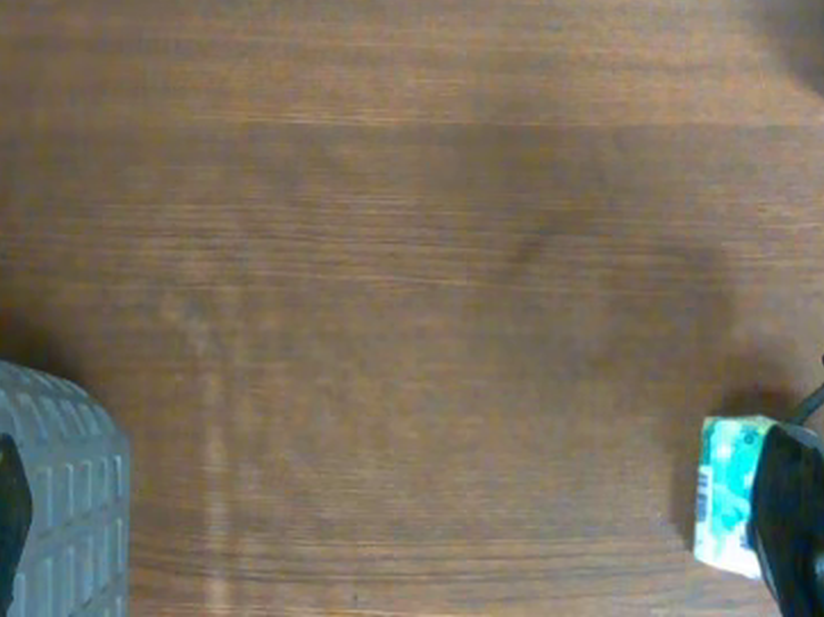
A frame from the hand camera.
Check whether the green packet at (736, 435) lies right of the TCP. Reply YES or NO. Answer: YES
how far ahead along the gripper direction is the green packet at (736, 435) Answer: 23.5 cm.
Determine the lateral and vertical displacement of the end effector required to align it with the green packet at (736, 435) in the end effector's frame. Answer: 18.5 cm right, 21.4 cm down.
